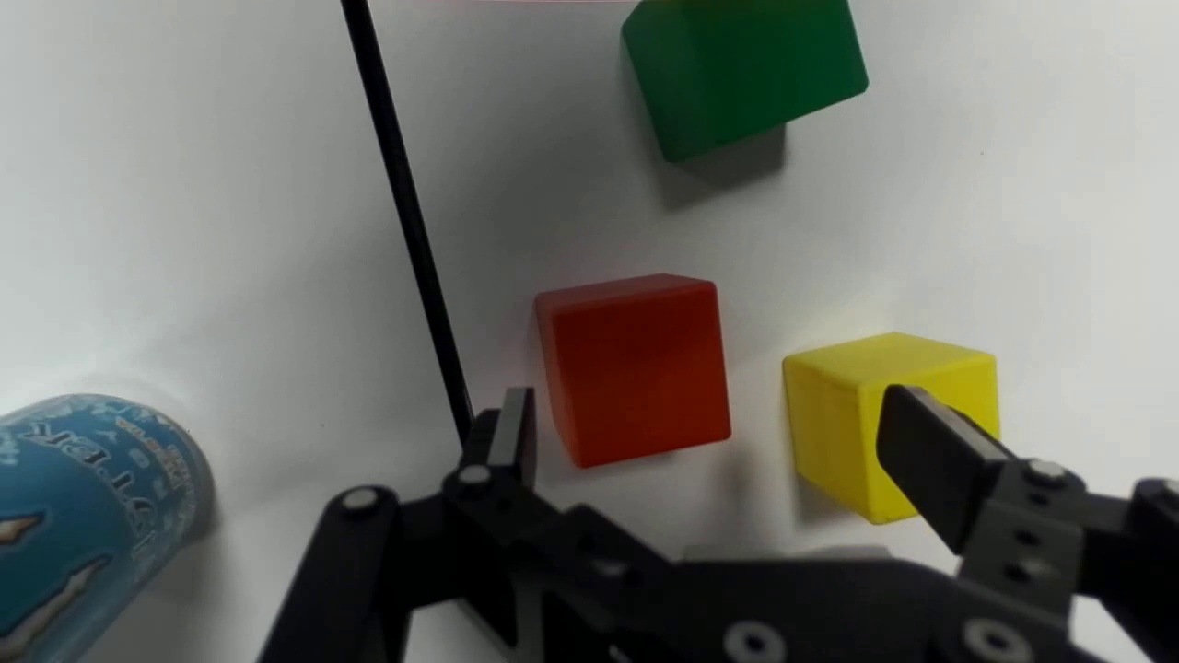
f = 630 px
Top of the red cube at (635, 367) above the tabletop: 0.052 metres
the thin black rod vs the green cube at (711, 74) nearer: the green cube
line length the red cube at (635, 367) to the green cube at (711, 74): 0.084 metres
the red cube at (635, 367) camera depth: 0.181 metres
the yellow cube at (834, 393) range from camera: 0.212 metres
